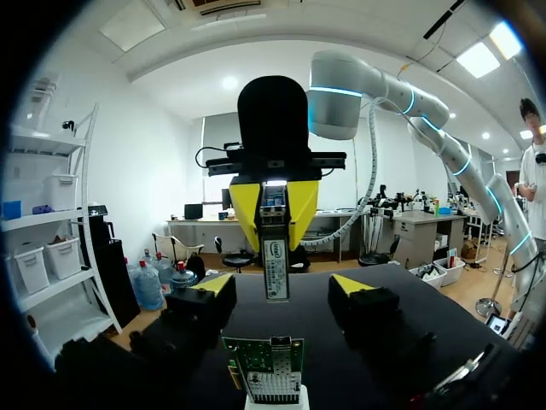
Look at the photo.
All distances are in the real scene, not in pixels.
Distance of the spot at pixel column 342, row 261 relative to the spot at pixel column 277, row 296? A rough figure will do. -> approx. 2.7m
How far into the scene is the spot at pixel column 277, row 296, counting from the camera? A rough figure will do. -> approx. 0.1m
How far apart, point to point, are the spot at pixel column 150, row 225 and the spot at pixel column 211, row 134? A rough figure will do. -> approx. 1.9m
